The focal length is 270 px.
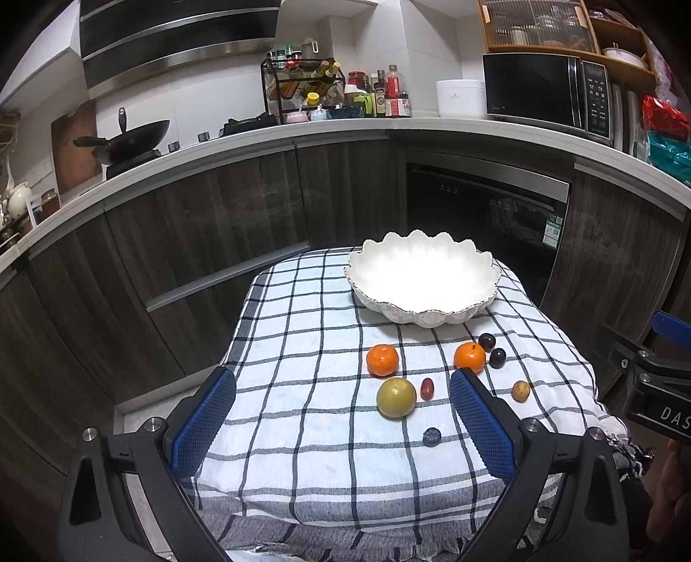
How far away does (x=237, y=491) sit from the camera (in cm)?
21.6

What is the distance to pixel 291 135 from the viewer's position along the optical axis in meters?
0.65

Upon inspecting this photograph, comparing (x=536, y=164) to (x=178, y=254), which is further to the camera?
(x=178, y=254)

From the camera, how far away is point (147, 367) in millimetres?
734

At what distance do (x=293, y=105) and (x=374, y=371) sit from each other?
48.94 inches

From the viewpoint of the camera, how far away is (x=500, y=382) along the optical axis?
0.992ft

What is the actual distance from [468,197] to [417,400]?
64.7 centimetres

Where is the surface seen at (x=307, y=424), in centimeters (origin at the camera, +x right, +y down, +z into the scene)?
(-4.2, 15.7, 29.3)

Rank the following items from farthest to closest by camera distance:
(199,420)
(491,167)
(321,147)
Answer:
(321,147) > (491,167) > (199,420)

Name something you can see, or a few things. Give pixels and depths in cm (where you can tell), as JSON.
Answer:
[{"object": "blueberry", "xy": [431, 436], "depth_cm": 25.1}, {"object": "wok", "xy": [129, 138]}, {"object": "checked cloth", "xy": [302, 346], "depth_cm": 40.9}, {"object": "white scalloped bowl", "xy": [432, 312], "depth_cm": 34.5}, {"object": "microwave", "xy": [543, 91]}, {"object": "yellow-green fruit", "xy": [396, 397], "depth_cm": 27.6}]

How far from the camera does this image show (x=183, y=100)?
78.4 centimetres

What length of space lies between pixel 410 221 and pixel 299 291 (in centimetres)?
63.4

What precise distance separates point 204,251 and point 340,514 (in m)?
0.73

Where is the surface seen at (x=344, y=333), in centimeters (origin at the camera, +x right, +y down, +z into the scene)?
(0.4, 6.3, 42.6)

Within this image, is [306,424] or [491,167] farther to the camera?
[491,167]

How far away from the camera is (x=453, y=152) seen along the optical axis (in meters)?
0.67

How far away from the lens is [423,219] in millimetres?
913

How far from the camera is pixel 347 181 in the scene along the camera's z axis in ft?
2.74
